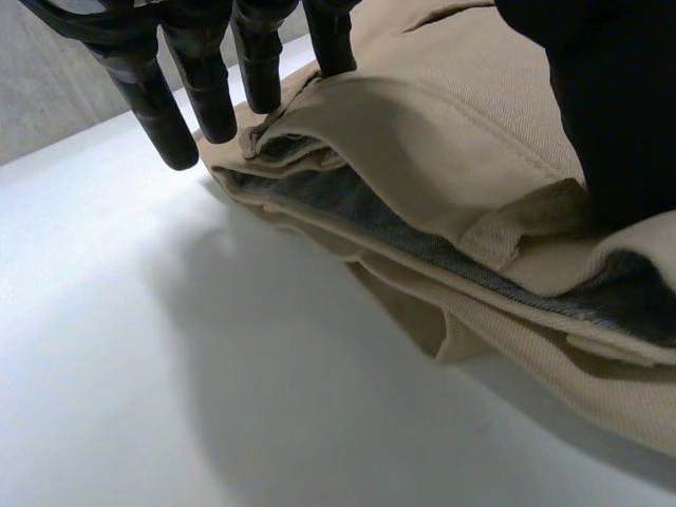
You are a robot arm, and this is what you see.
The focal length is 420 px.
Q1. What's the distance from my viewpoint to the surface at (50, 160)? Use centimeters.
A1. roughly 46.6 cm

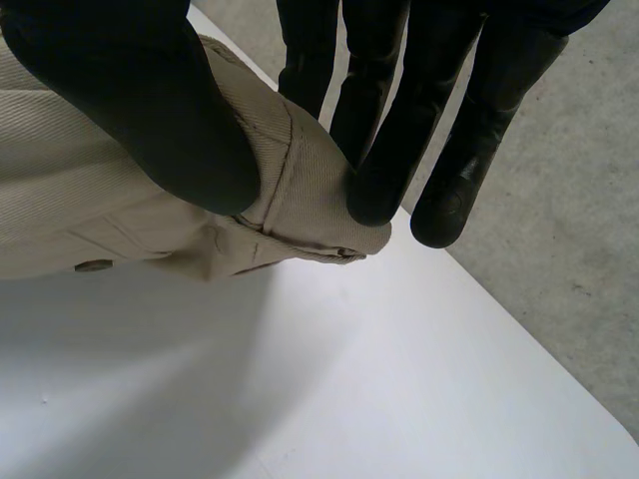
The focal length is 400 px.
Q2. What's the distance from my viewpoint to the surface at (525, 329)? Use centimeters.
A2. roughly 65.7 cm

